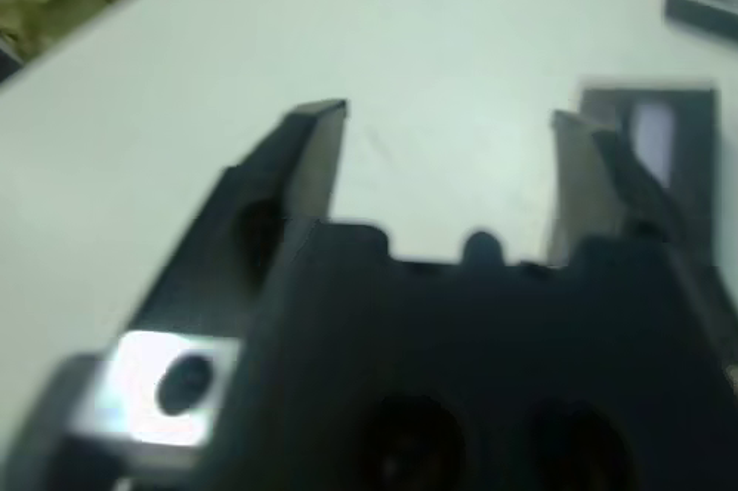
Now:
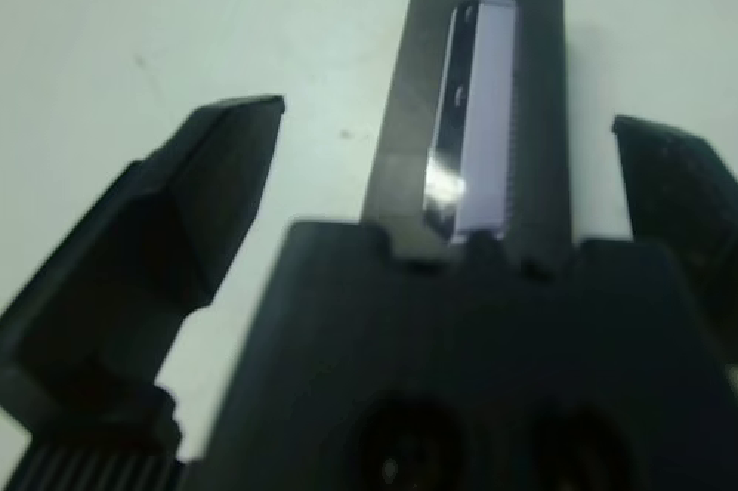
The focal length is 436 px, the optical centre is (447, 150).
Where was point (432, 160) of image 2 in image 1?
hidden
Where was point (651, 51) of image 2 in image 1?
out of view
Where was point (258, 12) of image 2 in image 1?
[454, 98]
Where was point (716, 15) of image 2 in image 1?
out of view
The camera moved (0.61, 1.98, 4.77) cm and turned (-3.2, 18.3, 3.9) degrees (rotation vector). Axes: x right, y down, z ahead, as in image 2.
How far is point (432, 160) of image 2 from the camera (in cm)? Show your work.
Same point in image 1: hidden, so can't triangulate
Depth ≈ 12.6 cm
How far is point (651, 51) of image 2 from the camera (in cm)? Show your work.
Same point in image 1: out of view, so can't triangulate
Depth ≈ 17.2 cm
